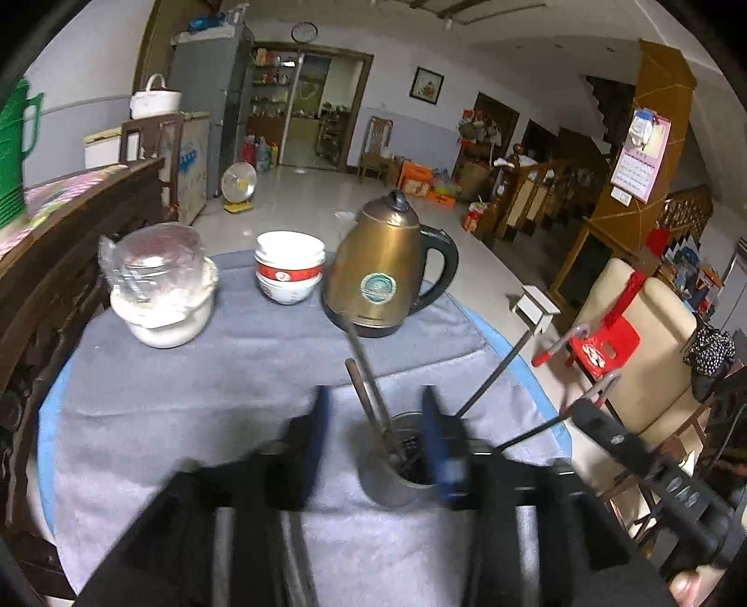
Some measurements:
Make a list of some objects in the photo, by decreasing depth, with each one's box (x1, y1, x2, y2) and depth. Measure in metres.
- white bowl: [255, 272, 322, 305], 0.463 m
- white bowl: [255, 231, 325, 270], 0.444 m
- gold electric kettle: [322, 190, 458, 337], 0.428 m
- white pot: [110, 257, 218, 348], 0.318 m
- gray utensil cup: [359, 412, 433, 509], 0.251 m

